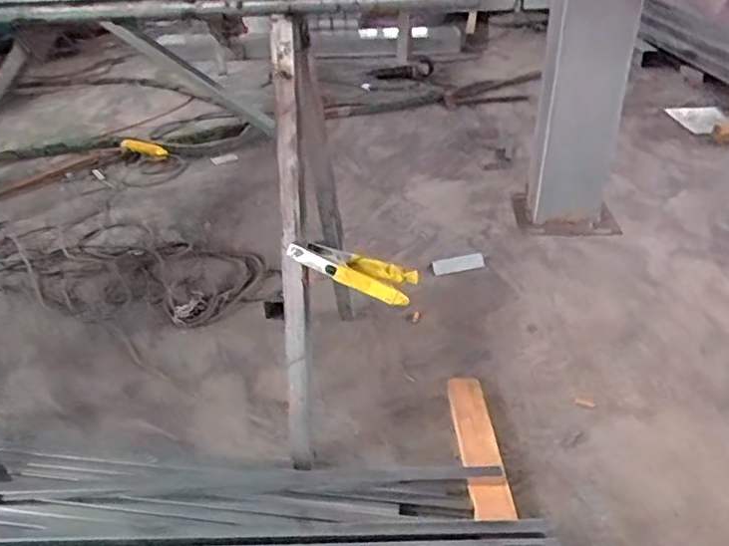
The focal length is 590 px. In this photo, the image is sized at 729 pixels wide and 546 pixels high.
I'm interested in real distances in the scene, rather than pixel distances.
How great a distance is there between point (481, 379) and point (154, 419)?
618mm

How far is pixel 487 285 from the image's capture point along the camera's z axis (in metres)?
1.391

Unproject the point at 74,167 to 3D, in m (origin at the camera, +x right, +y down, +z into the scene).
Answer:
(-1.190, -0.432, 2.425)

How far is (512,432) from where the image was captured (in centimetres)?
100.5

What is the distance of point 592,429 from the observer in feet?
3.318

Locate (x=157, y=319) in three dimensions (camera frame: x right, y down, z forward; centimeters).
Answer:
(-49.0, 11.0, 139.9)

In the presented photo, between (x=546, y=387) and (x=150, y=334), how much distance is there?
34.63 inches

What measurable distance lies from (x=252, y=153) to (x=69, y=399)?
1.402 m

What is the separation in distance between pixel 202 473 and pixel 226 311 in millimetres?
505

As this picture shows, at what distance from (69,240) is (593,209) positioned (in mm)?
1650

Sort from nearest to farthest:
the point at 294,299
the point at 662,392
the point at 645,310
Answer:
the point at 294,299 < the point at 662,392 < the point at 645,310

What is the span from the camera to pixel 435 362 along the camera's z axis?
1.172 meters

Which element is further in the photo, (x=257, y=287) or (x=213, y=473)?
(x=257, y=287)

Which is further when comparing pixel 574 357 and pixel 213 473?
pixel 574 357

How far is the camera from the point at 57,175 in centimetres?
239.3

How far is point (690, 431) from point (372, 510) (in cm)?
55.3

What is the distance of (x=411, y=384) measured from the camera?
3.785 feet

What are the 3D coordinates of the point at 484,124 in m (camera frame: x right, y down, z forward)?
(0.481, -0.600, 2.384)

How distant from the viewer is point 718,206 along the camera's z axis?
1631 mm

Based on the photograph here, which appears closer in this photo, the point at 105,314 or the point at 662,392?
the point at 662,392

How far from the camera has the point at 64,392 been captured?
1.208 m

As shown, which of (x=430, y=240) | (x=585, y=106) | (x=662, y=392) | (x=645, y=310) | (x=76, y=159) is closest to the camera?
(x=585, y=106)

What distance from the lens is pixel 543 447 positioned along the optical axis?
0.982 metres
